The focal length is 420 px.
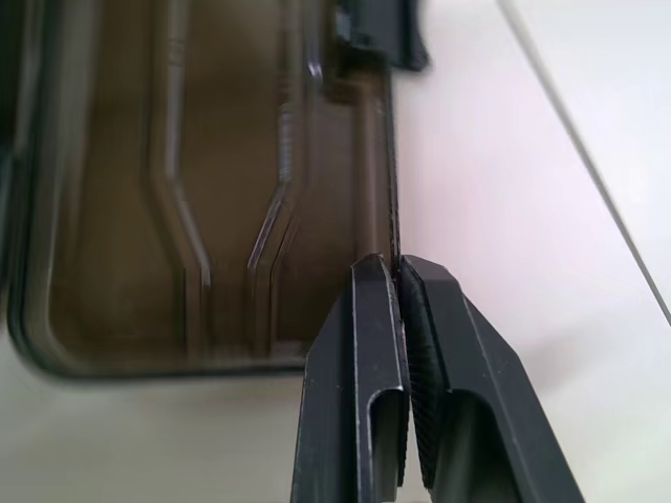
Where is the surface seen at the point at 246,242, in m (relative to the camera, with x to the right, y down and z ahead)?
(-0.019, -0.002, 0.097)

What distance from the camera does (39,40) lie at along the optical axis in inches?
3.84

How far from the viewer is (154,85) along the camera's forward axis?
0.101m

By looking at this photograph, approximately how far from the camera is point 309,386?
0.061 m

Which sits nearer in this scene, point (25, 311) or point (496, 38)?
point (25, 311)

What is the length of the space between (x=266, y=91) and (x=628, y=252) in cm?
13.3

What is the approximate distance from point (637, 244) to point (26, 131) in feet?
0.620

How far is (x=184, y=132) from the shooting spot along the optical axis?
10.0 centimetres

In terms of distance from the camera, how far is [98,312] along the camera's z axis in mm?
90

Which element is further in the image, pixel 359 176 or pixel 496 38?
pixel 496 38

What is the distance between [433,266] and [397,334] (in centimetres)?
2.3

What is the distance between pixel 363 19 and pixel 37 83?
0.270 feet

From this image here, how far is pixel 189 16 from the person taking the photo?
0.349ft

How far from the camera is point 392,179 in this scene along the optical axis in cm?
10.7

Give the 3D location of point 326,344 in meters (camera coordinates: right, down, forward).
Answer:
(-0.001, 0.015, 0.067)

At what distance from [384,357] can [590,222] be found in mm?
117

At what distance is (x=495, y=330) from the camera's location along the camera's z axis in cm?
6.9

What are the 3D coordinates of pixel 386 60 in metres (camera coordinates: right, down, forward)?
(0.015, -0.052, 0.111)

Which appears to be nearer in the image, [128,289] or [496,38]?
[128,289]

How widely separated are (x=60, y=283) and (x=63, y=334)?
0.011 meters

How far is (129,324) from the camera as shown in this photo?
9.0 centimetres
